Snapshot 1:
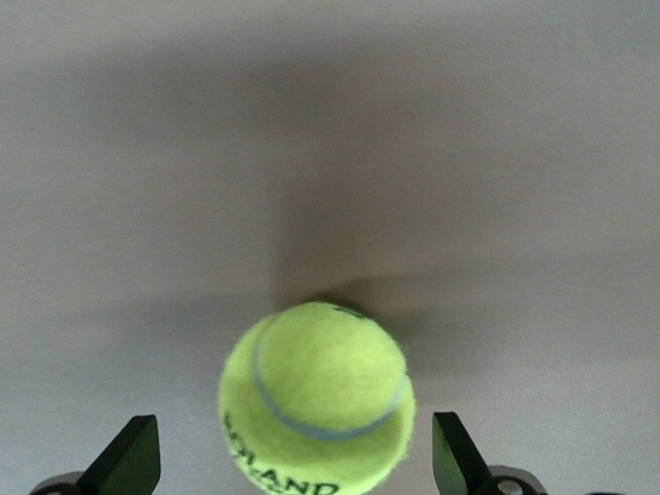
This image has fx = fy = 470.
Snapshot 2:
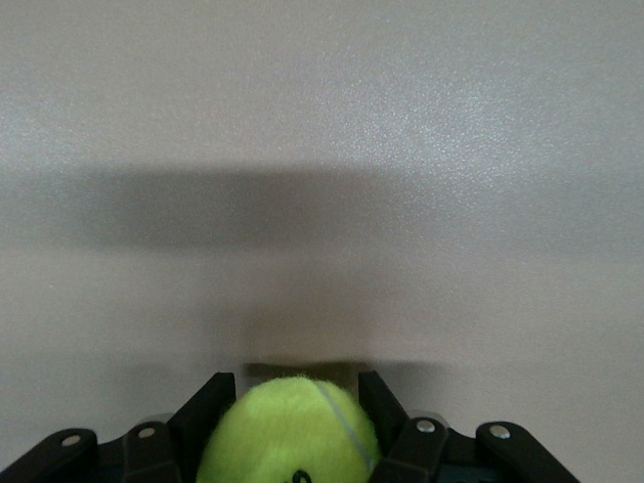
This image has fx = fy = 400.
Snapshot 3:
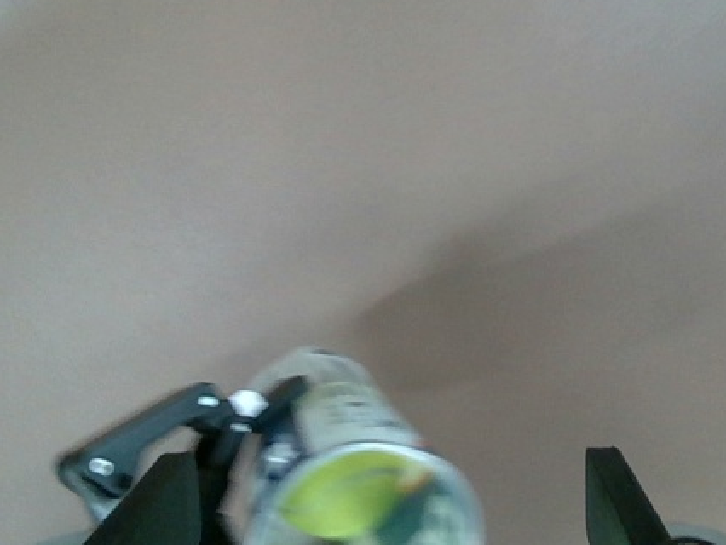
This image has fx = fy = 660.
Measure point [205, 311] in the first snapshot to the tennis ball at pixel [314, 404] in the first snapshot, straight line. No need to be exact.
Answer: Approximately 3 inches
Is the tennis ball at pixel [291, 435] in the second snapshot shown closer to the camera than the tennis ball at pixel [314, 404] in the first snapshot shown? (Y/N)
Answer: Y
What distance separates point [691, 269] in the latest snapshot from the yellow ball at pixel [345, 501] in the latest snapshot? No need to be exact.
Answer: Approximately 11 inches
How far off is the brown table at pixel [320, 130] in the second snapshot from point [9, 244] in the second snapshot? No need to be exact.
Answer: Approximately 5 inches
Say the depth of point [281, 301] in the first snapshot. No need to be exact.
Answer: Approximately 7 inches
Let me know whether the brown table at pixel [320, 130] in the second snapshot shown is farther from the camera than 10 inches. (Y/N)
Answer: N
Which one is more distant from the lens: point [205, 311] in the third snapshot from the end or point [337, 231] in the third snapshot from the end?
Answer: Point [205, 311] in the third snapshot from the end
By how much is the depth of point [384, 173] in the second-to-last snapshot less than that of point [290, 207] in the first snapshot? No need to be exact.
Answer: 1 inch
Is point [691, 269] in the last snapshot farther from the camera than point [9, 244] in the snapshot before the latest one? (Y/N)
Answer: Y
